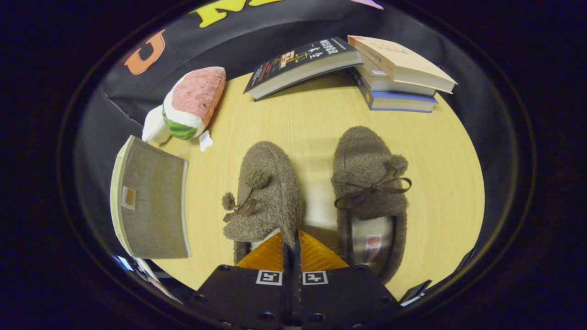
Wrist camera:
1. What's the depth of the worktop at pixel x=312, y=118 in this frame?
roughly 263 millimeters
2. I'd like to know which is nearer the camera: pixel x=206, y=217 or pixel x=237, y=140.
pixel x=206, y=217
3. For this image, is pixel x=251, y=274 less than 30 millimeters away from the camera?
no
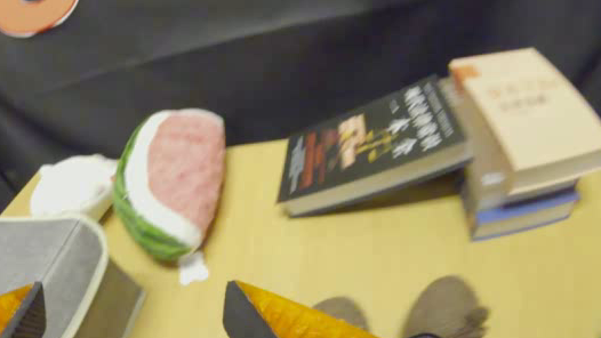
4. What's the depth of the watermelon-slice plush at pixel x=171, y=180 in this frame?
roughly 455 millimeters
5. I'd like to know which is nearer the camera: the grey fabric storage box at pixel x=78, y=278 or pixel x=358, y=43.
the grey fabric storage box at pixel x=78, y=278
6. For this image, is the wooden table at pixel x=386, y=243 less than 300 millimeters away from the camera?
no
